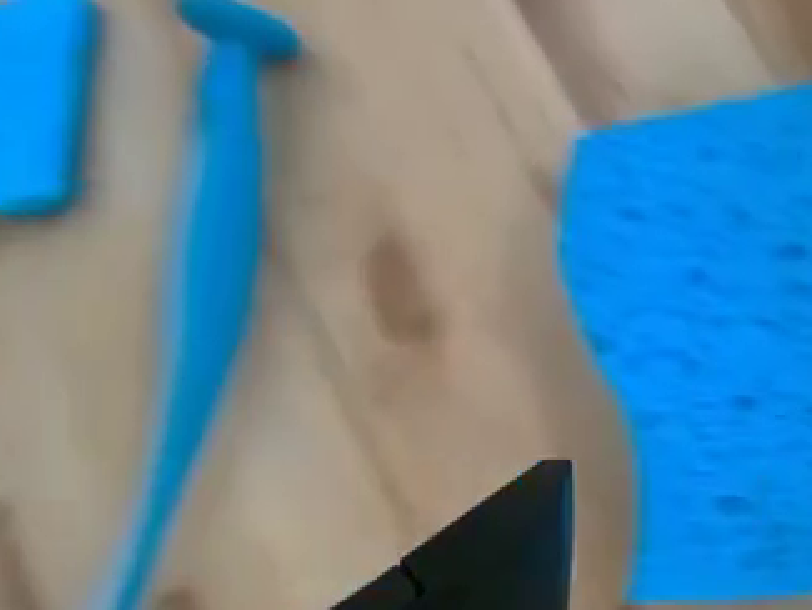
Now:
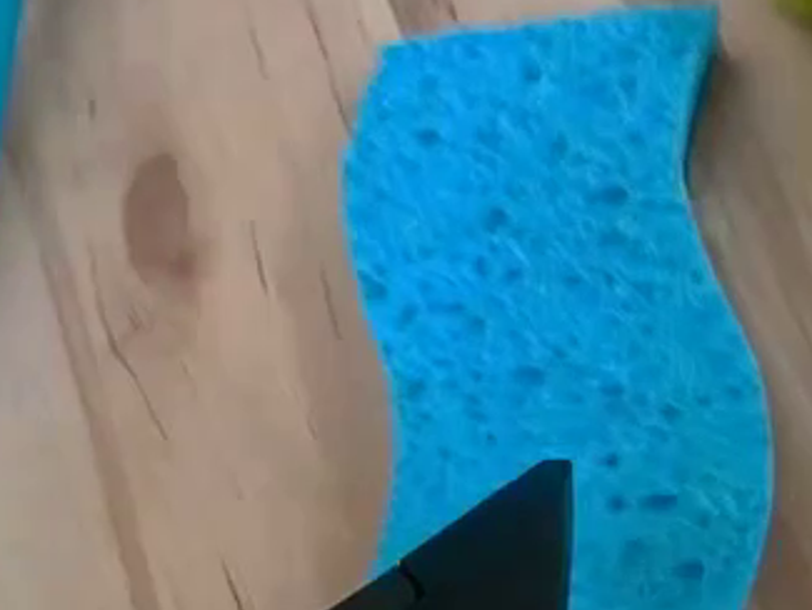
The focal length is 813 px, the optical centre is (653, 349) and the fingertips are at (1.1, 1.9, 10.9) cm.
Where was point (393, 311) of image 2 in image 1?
[623, 359]
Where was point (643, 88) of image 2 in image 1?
[804, 157]
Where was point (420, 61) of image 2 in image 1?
[609, 148]
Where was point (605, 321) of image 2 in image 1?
[797, 354]
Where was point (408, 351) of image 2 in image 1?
[640, 391]
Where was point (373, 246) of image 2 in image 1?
[596, 308]
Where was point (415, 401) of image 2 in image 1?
[652, 430]
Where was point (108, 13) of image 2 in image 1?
[324, 123]
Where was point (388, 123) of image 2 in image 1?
[590, 203]
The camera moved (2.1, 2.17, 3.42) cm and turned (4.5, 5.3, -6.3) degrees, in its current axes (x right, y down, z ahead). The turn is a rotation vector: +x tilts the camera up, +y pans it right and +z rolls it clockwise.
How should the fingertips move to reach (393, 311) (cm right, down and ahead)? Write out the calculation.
Match in image 1: (623, 359)
Lens distortion: small
Corrected for the turn = (623, 359) rotated by (-4.5, -5.3, 6.3) degrees = (543, 416)
Parallax in x = 543 − 393 = 150 px
Pixels from centre = 543 − 653 = -110 px
Depth = (focal length × move right − pixels from centre × move ahead) ÷ parallax = (813 × 2.1 − (-110) × 3.42) ÷ 150 = (1707.3 − (-376.2)) ÷ 150 = 2083.5 ÷ 150 = 13.9 cm
Right of the camera = (x − centre x) × depth ÷ focal length = (393 − 653) × 13.9 ÷ 813 = -4.4 cm
Down from the camera = (y − centre y) × depth ÷ focal length = (311 − 349) × 13.9 ÷ 813 = -0.6 cm
From the fingertips = (right, down, depth) − fingertips = (-4.4, -0.6, 13.9) − (1.1, 1.9, 10.9) = (-5.5, -2.5, 3.0) cm
Between the fingers? no
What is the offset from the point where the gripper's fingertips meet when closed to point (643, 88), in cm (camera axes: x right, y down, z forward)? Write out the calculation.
Match in image 1: (804, 157)
Lens distortion: small
Corrected for the turn = (804, 157) rotated by (-4.5, -5.3, 6.3) degrees = (742, 238)
Parallax in y = 238 − 88 = 150 px
Pixels from centre = 238 − 349 = -111 px
Depth = (focal length × move down − pixels from centre × move ahead) ÷ parallax = (813 × 2.17 − (-111) × 3.42) ÷ 150 = (1764.21 − (-379.62)) ÷ 150 = 2143.83 ÷ 150 = 14.3 cm
Right of the camera = (x − centre x) × depth ÷ focal length = (643 − 653) × 14.3 ÷ 813 = -0.2 cm
Down from the camera = (y − centre y) × depth ÷ focal length = (88 − 349) × 14.3 ÷ 813 = -4.6 cm
From the fingertips = (right, down, depth) − fingertips = (-0.2, -4.6, 14.3) − (1.1, 1.9, 10.9) = (-1.3, -6.5, 3.4) cm
Between the fingers? no
